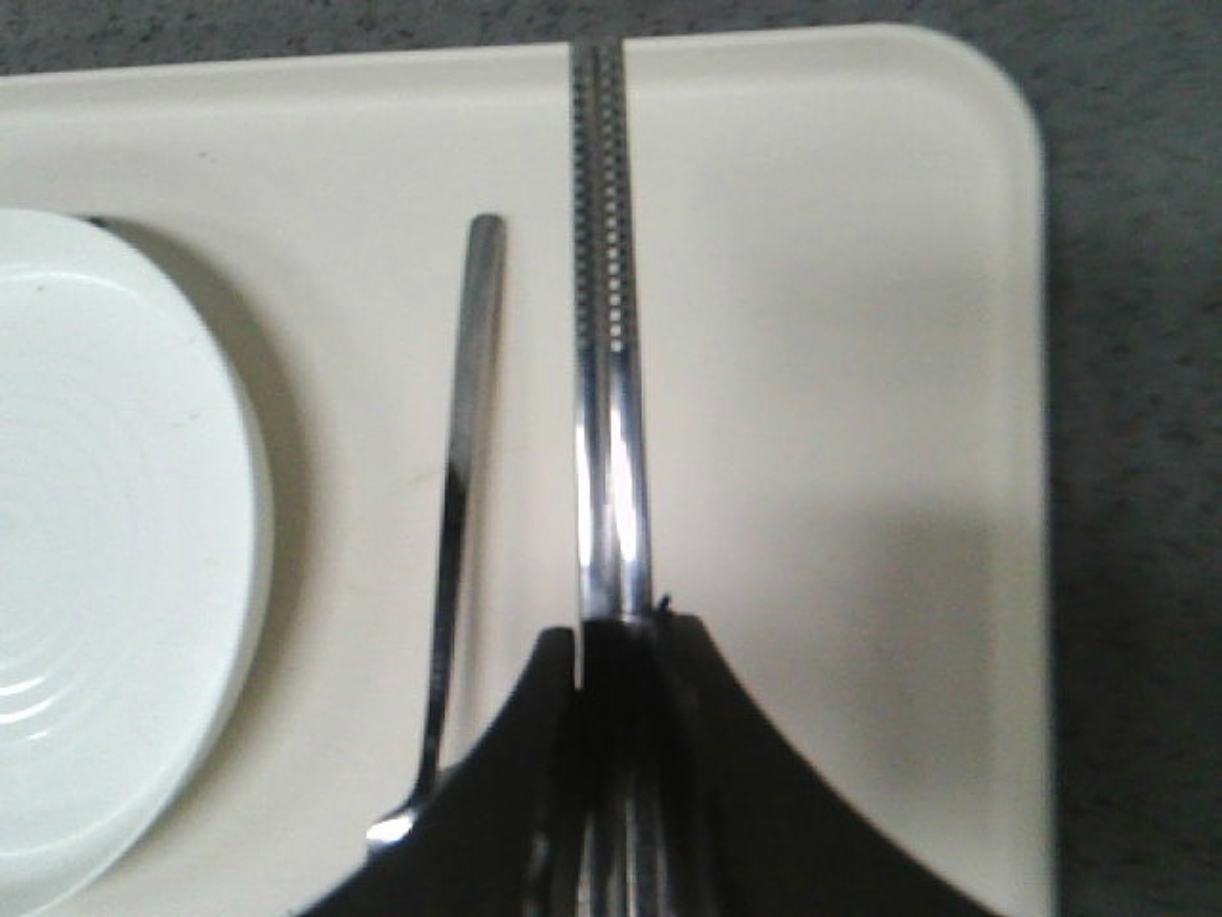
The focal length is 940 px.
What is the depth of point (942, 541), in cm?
19.7
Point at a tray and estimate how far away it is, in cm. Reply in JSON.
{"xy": [837, 182], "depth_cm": 21.7}
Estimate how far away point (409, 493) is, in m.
0.231
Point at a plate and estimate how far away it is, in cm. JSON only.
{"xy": [134, 495], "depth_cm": 25.0}
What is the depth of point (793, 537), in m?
0.206
